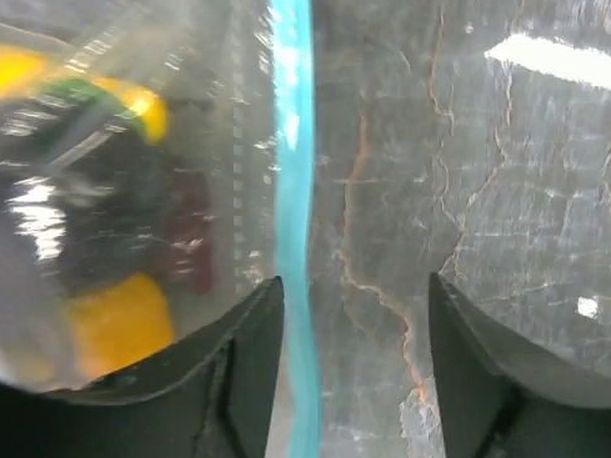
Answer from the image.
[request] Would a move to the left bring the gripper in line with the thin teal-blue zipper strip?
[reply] yes
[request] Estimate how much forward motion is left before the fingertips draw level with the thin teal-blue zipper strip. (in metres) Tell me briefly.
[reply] 0.082 m along the approach axis.
